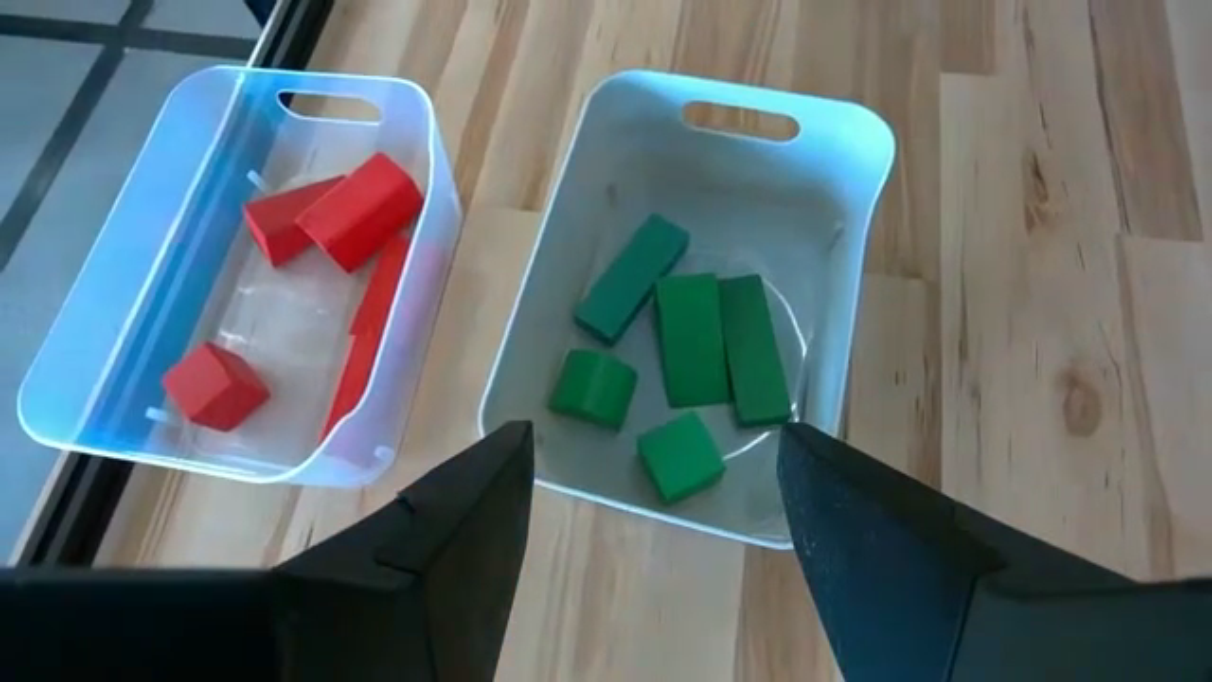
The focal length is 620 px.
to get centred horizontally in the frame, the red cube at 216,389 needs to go right.
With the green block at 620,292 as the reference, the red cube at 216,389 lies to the left in the picture.
